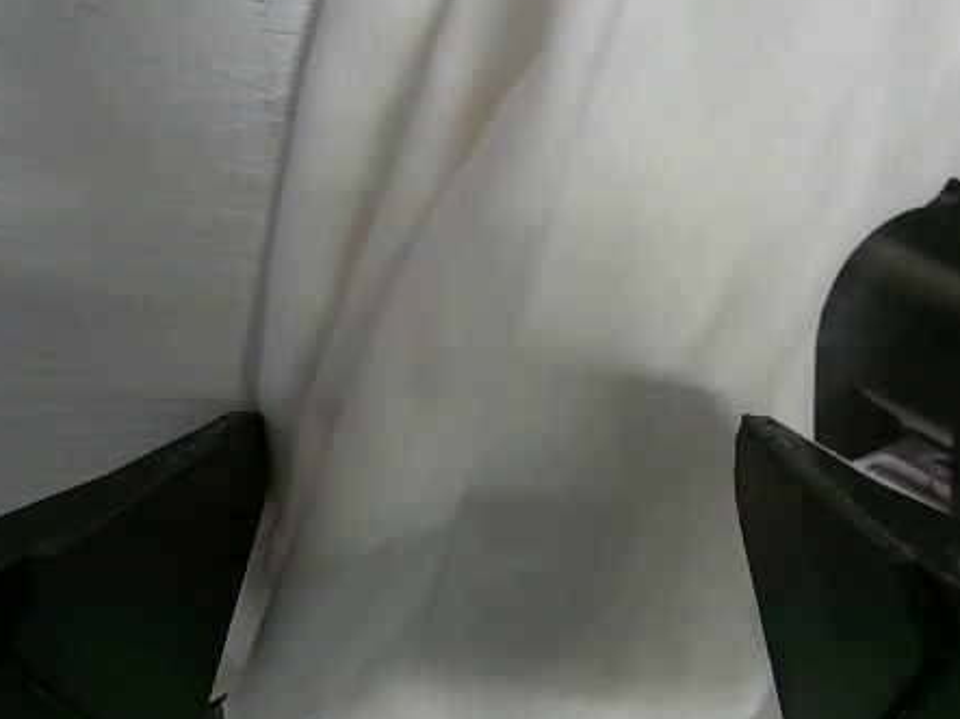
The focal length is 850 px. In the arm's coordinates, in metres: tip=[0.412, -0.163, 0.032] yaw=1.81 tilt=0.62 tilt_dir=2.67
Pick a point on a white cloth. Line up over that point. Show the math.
White cloth: pixel (564, 354)
Spot straight below the gripper: (486, 423)
Offset right in the image ≈ 0.016 m
Offset up in the image ≈ 0.011 m
Image right, in the arm's axes = (cos(yaw), sin(yaw)) = (cos(1.81), sin(1.81)) = (-0.237, 0.972)
Image up, in the arm's axes = (-sin(yaw), cos(yaw)) = (-0.972, -0.237)
Move = offset right × image right + offset up × image up = 0.016 × (-0.237, 0.972) + 0.011 × (-0.972, -0.237) = (-0.014, 0.013) m
New position = tip + move = (0.412, -0.163) + (-0.014, 0.013) = (0.398, -0.150) m
Length of the move = √((-0.014)² + 0.013²) = 0.019 m
Already lined up (within 0.02 m)? 0.019 < 0.02, so yes
